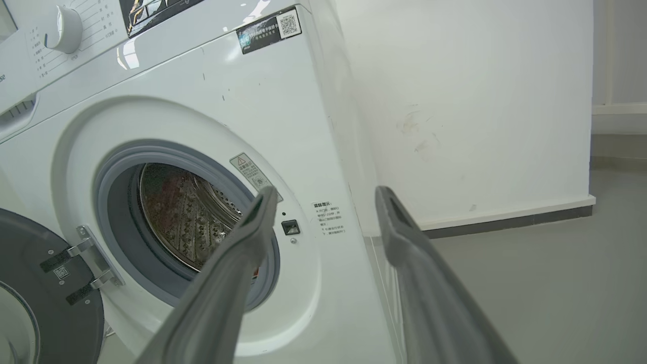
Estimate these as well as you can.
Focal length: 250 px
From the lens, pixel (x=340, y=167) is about 0.286 m away.
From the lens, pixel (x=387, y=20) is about 0.737 m away.
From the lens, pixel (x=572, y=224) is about 0.806 m away.
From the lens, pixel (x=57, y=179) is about 0.401 m away.
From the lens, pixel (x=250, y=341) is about 0.474 m away.
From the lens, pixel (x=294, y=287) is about 0.399 m away.
